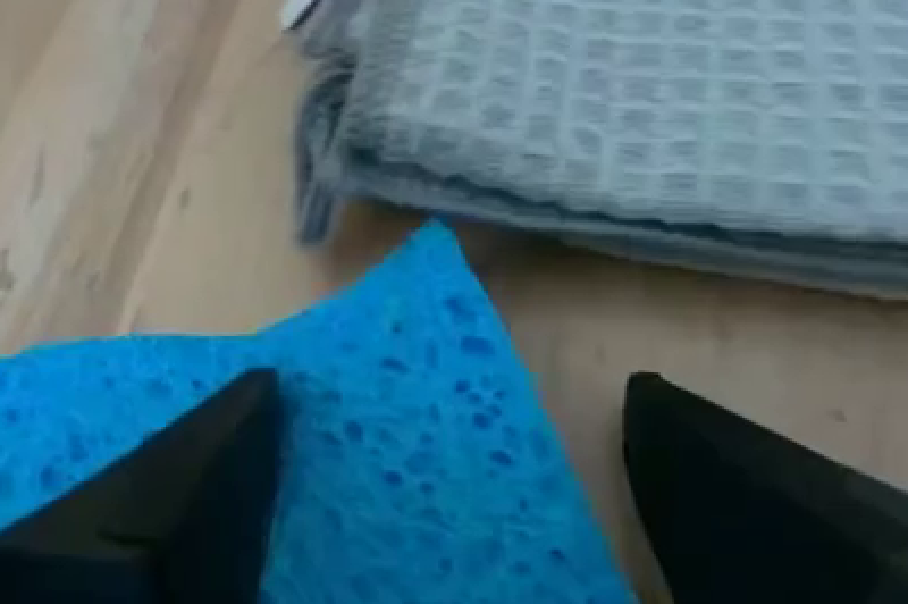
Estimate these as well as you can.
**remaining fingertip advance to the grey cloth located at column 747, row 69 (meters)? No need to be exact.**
0.02m.

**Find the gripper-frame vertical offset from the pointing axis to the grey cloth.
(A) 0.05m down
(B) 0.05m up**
B

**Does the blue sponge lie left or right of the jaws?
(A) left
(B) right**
A

